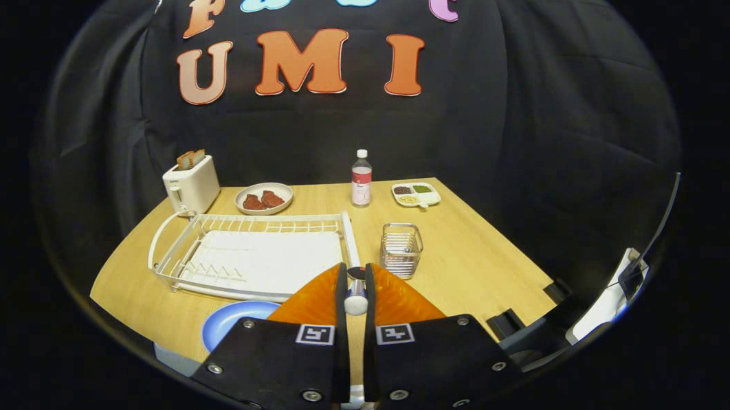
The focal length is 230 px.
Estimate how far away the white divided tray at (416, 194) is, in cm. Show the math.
True size ≈ 15.4 cm
Opposite edges: (393, 195), (439, 195)
Apparent size = 439 - 393 = 46 px
Distance from the camera = focal length × true size / apparent size = 230 × 15.4 / 46 = 77.0 cm
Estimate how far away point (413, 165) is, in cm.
94.4
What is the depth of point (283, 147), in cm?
86.0
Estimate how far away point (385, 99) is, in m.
0.822
